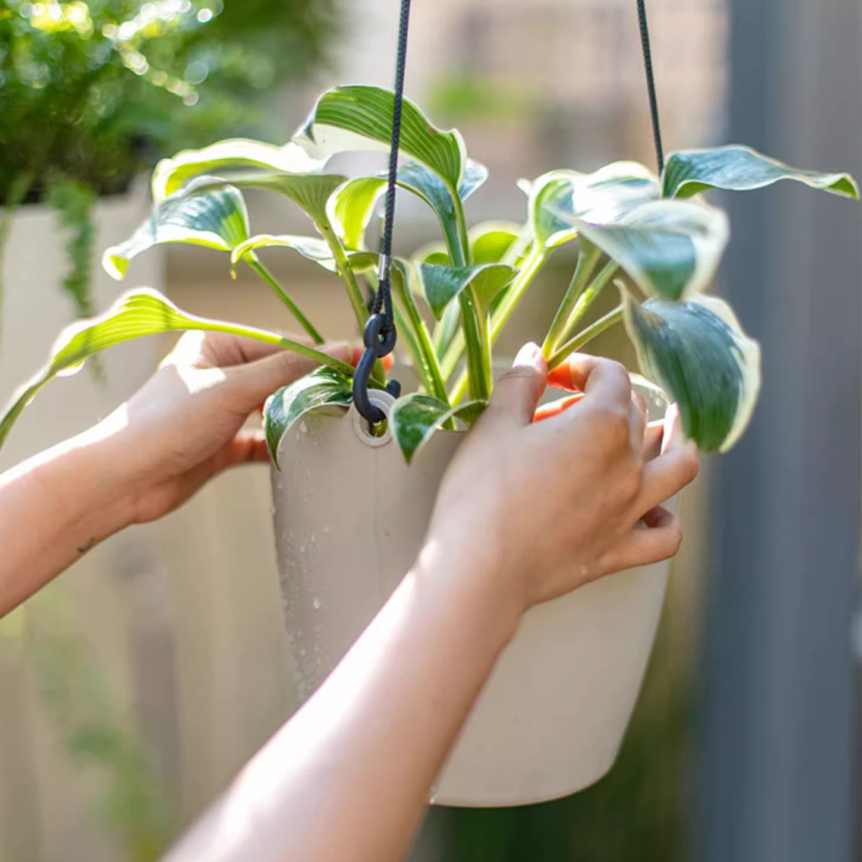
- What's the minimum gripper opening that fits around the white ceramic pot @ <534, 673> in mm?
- That'd be about 231 millimeters.
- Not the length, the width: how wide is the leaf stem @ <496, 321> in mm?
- Roughly 7 millimeters.
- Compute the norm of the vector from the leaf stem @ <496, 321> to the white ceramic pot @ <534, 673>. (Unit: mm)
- My estimate is 196 millimeters.
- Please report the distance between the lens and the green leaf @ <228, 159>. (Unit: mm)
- That's 818 millimeters.
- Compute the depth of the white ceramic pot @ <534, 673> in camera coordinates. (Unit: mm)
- That's 774 millimeters.
